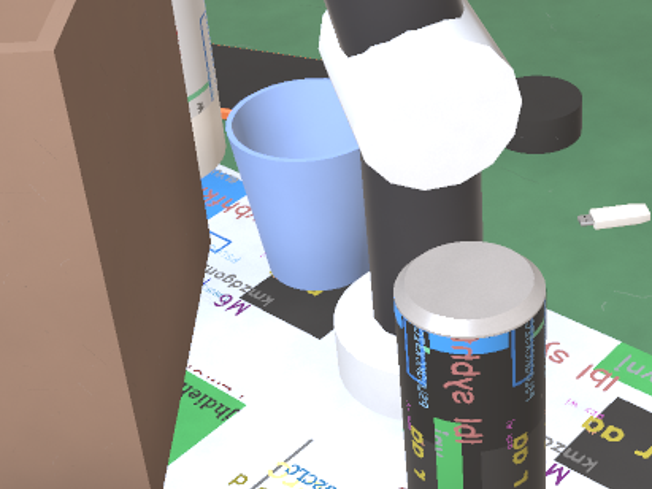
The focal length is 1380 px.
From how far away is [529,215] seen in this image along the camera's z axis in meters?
0.744

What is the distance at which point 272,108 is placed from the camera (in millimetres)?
707

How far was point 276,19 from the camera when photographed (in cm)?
96.4

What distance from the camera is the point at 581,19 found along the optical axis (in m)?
0.925

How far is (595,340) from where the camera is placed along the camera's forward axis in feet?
2.136

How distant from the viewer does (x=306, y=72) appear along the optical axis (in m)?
0.880

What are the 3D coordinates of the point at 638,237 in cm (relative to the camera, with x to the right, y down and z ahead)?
(16.4, -0.4, 71.9)

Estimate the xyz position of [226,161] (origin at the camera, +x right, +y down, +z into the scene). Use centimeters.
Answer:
(-5.9, -4.9, 81.6)

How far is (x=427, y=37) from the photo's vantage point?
51.2 cm

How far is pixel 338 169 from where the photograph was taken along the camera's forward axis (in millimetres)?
650

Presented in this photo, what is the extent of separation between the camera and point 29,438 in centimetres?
55.9
